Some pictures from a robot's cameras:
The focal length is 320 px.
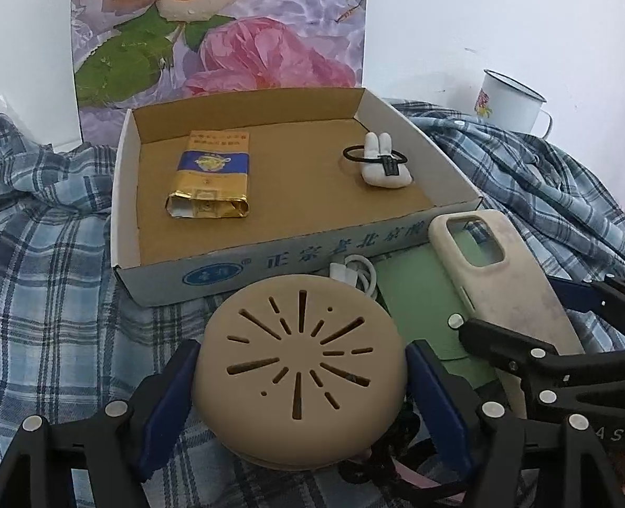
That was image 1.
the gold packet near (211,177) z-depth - 20.8 cm.
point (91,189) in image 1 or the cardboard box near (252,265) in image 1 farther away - Point (91,189) in image 1.
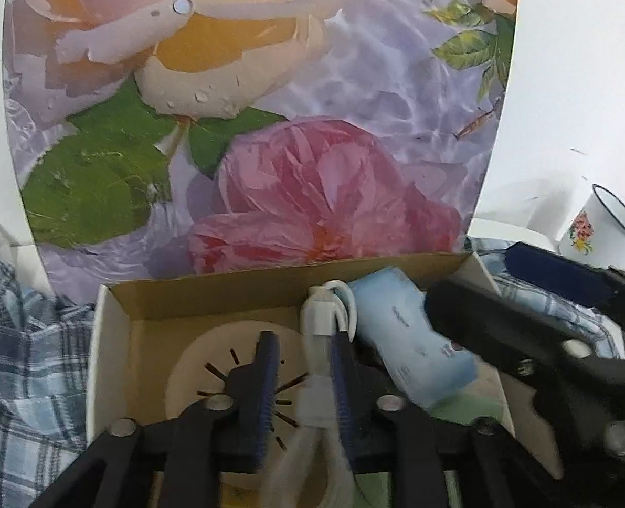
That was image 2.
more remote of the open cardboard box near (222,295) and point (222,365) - The open cardboard box near (222,295).
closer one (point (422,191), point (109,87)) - Point (109,87).
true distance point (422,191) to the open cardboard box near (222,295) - 13.2 cm.
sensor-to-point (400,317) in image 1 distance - 16.8 cm.
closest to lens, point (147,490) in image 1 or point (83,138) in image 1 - Point (147,490) in image 1.
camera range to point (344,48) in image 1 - 27.9 cm.
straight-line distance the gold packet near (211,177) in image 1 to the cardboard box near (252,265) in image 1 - 8.4 cm.
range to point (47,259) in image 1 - 16.5 cm.
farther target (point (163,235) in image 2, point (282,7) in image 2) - Point (163,235) in image 2.
